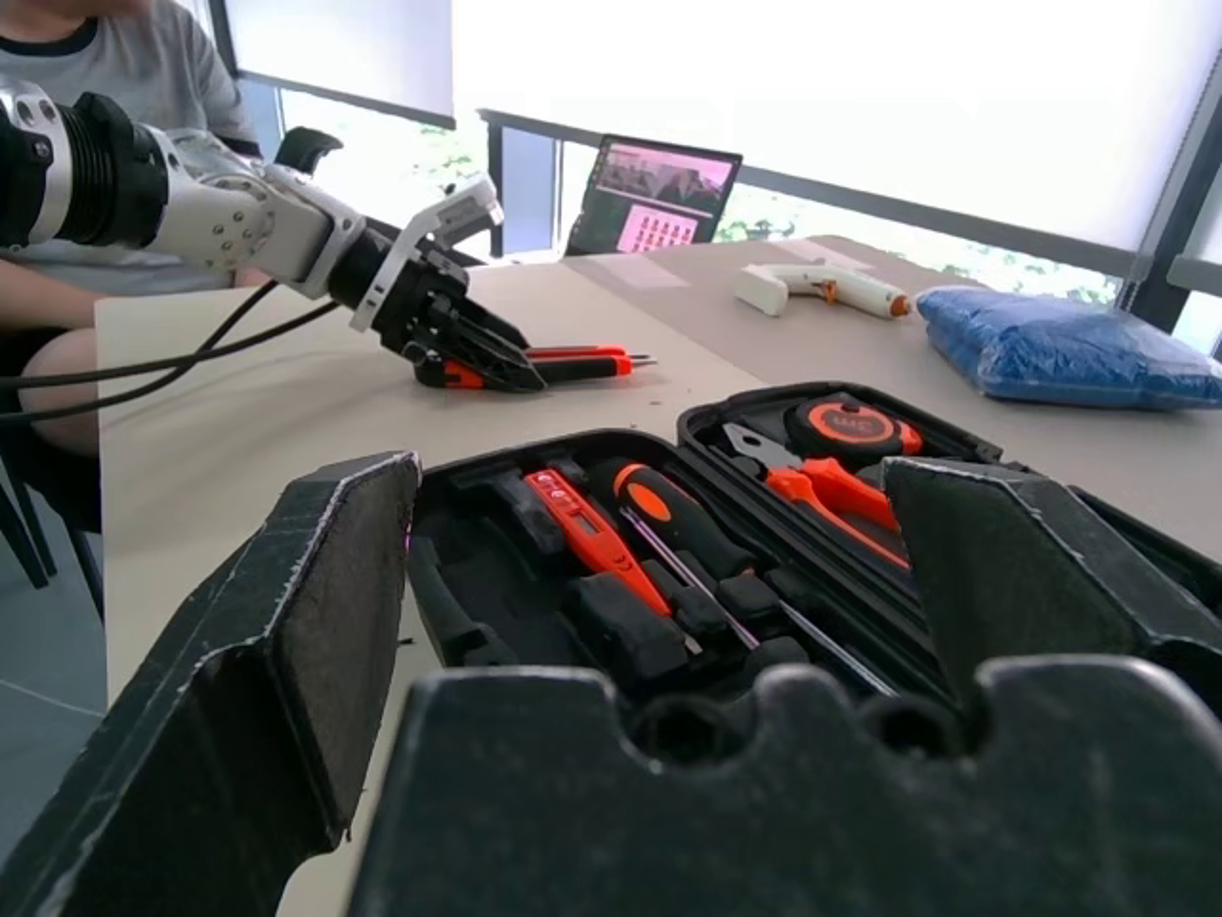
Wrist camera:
Prompt: How broad is the handle located at (642,488), in cm?
Response: 2.2

Prompt: What's the distance to the handle located at (642,488) from the camera position, in cm?
Response: 34.0

